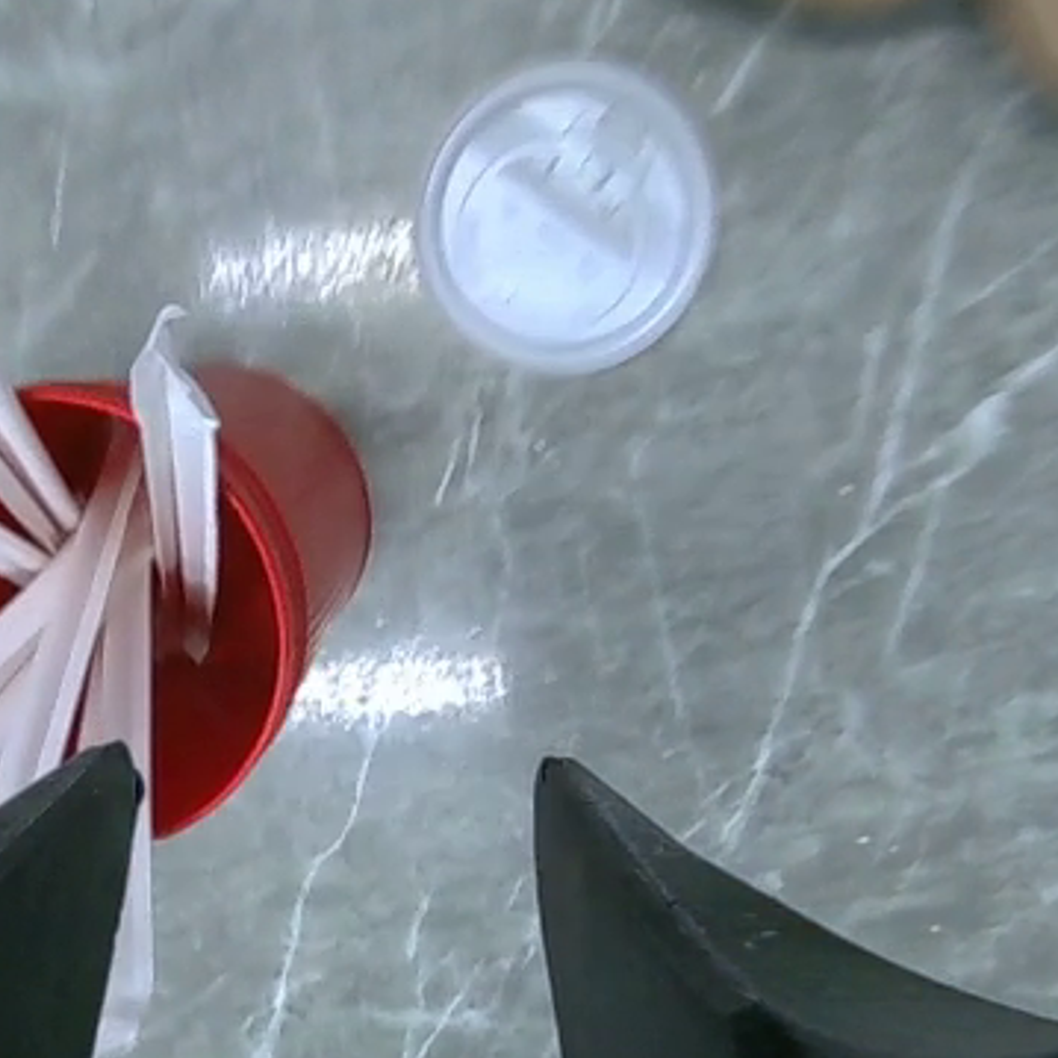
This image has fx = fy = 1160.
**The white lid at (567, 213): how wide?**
9.2cm

